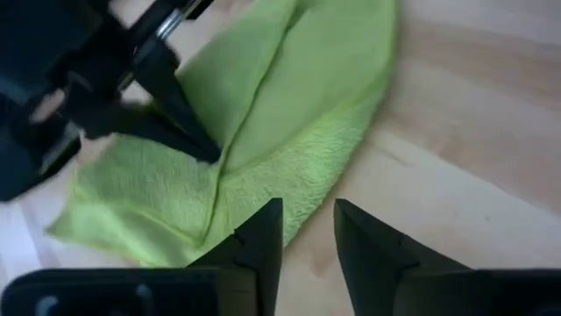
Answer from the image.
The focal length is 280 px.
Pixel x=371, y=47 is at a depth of 18.2 cm.
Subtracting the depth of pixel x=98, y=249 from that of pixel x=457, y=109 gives -8.6 cm.
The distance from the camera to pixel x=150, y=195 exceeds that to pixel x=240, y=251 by 16.2 cm.
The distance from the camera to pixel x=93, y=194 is 24.6 cm.
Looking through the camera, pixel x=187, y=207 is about 20.8 cm away.
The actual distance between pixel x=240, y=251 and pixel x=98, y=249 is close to 23.4 cm.
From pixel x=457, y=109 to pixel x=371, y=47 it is 6.5 cm.
